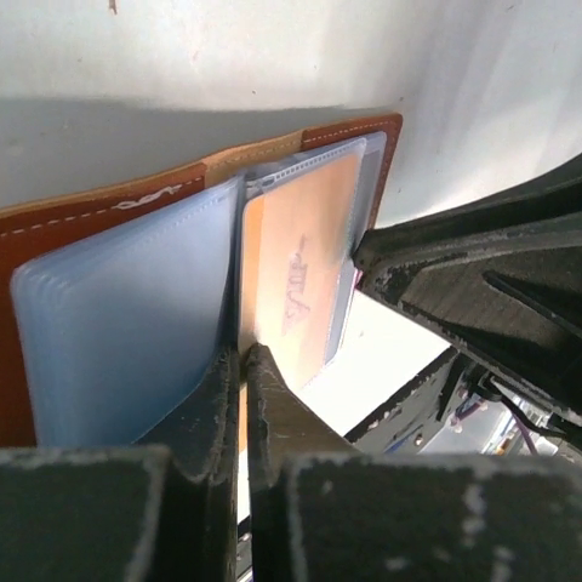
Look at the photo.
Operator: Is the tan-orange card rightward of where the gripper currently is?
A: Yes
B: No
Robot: A
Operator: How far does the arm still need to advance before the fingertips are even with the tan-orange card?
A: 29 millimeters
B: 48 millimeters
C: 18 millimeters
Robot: A
